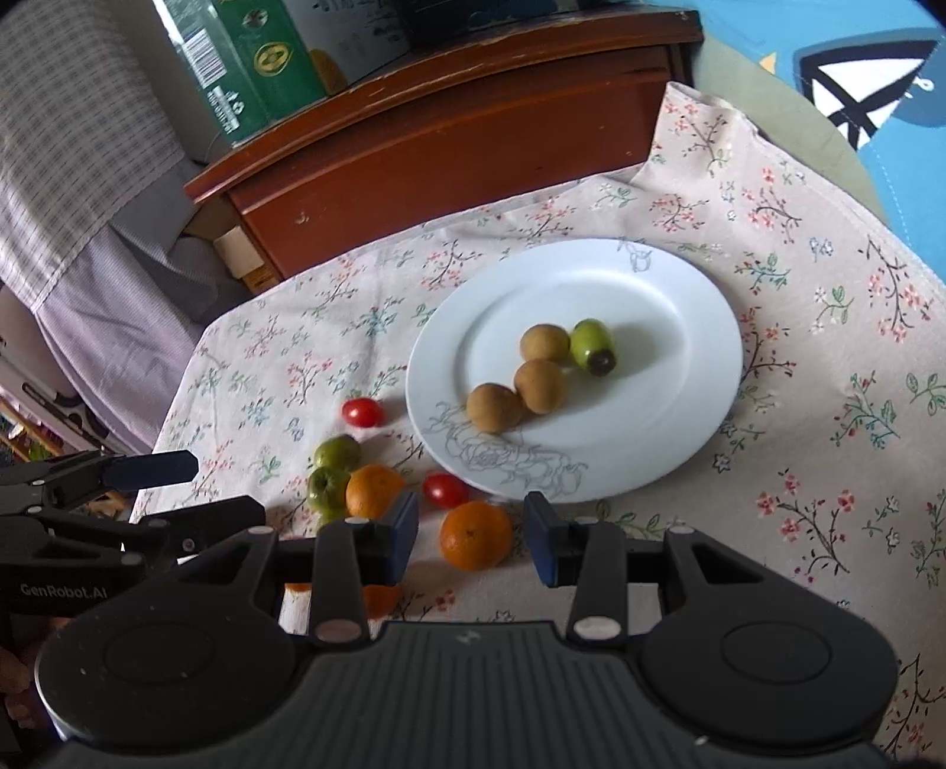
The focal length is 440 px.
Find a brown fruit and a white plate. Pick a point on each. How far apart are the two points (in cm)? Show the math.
Brown fruit: pixel (540, 380), depth ≈ 22.7 cm
White plate: pixel (628, 425), depth ≈ 21.9 cm
Gap in the image plane ≈ 5.2 cm
Depth gap = 22.7 − 21.9 = 0.8 cm
Distance = √(gap in the image plane² + depth gap²) = √(5.2² + 0.8²) = 5.3 cm
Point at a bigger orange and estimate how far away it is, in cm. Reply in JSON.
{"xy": [372, 490], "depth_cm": 22.1}
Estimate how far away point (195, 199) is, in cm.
35.0
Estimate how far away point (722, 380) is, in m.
0.204
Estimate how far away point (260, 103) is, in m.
0.286
